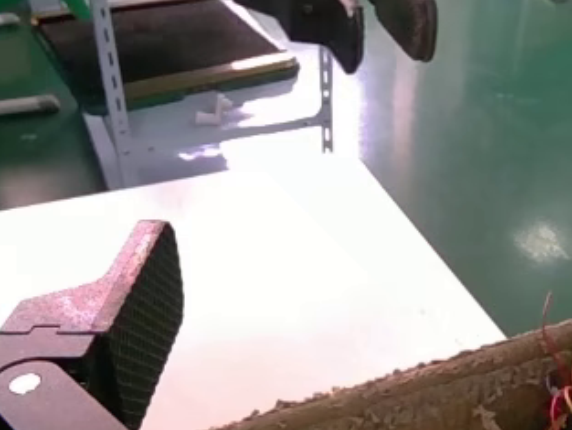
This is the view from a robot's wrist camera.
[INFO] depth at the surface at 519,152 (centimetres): 258.6
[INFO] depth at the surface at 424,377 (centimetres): 45.3
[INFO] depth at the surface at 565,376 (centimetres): 47.9
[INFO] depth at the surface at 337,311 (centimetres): 90.7
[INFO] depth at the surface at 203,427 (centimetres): 77.8
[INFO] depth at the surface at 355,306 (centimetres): 91.4
